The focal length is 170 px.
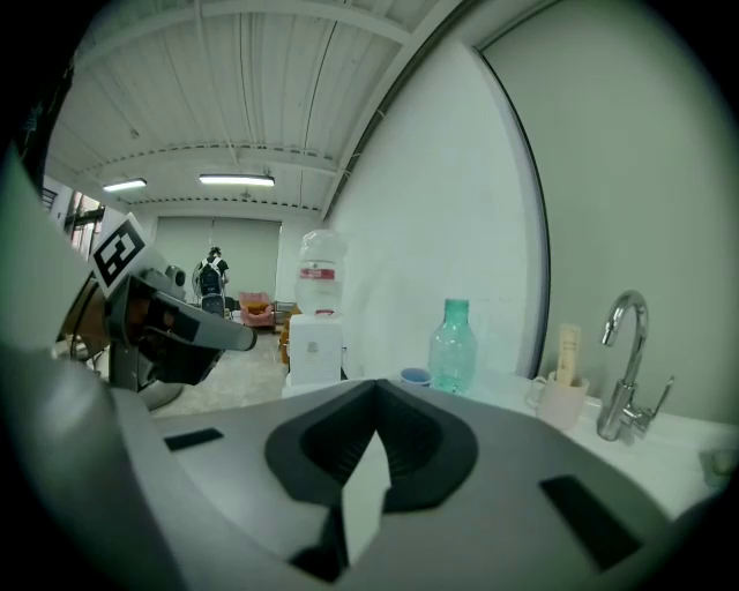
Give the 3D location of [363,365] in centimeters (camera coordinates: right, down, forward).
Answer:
(-8.7, 58.4, 134.5)

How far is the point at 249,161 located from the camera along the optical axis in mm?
1796

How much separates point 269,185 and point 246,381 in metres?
2.691

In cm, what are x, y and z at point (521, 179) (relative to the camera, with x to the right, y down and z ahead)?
(41.6, -32.1, 35.0)

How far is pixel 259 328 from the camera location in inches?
127.49

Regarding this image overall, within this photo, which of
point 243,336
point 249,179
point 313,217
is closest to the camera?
point 243,336

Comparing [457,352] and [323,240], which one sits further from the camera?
[323,240]

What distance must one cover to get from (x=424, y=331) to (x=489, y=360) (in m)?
0.310

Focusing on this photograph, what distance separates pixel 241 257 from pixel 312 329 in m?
3.733

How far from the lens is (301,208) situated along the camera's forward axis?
3.698 metres

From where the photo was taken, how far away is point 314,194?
126.03 inches

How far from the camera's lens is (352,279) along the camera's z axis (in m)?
1.730

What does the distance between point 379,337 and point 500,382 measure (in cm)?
79.3

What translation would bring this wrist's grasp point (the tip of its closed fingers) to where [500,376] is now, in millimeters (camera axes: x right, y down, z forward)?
(354, 177, 282)

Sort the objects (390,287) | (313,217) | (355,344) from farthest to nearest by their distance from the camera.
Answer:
1. (313,217)
2. (355,344)
3. (390,287)

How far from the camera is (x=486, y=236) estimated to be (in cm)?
46.6

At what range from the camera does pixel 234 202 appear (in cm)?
312.1

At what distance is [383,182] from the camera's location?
119.7 cm

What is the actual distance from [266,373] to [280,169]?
3059 mm

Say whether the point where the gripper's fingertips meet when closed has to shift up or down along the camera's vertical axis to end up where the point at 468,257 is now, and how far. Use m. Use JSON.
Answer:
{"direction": "up", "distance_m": 0.170}

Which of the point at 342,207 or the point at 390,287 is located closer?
the point at 390,287

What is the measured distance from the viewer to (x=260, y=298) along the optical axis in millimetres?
3463

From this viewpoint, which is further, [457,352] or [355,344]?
[355,344]

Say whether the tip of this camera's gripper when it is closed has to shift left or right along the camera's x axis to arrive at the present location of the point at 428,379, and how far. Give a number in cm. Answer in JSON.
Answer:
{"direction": "right", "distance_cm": 12.4}

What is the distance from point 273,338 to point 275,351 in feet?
2.252

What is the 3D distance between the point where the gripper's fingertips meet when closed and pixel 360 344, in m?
1.372

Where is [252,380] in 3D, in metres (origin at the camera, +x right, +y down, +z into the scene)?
(-1.308, 0.939, 1.535)
